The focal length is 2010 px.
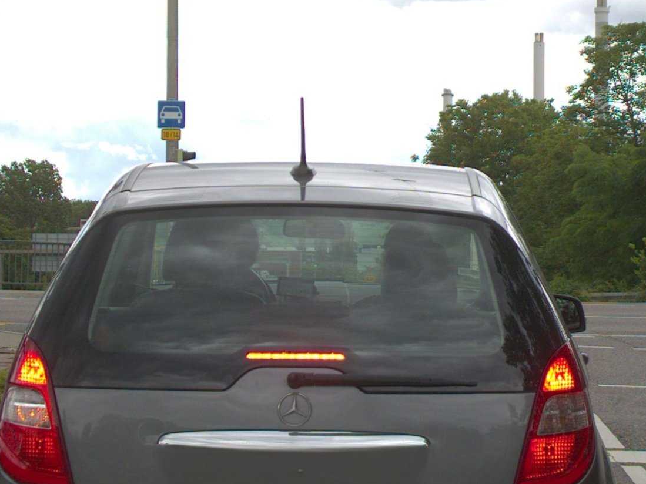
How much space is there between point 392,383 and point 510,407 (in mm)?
310

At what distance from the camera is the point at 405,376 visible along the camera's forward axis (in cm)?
514

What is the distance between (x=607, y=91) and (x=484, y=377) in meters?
69.2

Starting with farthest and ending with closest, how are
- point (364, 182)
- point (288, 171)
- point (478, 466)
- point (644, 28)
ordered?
point (644, 28) → point (288, 171) → point (364, 182) → point (478, 466)

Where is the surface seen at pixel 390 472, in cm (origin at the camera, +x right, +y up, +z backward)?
(17, -58, -513)

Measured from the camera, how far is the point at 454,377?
5244 millimetres

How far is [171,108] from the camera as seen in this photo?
142ft

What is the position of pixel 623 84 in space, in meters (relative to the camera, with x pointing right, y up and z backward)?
(11.20, 5.82, -74.62)

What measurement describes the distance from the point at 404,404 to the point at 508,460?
30 centimetres

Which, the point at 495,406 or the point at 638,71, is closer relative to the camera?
the point at 495,406

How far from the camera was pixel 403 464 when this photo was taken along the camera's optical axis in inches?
201

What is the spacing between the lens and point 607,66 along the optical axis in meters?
73.5

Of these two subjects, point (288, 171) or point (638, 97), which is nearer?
point (288, 171)

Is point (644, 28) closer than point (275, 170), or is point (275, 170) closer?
point (275, 170)

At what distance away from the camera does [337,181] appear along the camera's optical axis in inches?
218

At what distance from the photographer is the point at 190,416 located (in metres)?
5.08

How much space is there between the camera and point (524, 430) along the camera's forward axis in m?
5.09

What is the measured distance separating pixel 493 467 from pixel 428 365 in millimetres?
486

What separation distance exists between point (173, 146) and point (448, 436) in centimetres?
3888

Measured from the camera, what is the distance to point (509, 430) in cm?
512

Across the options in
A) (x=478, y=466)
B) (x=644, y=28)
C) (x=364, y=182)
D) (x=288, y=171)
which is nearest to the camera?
(x=478, y=466)

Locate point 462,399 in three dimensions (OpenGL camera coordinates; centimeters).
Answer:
(35, -39, -508)

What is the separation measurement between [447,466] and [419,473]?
0.09 metres
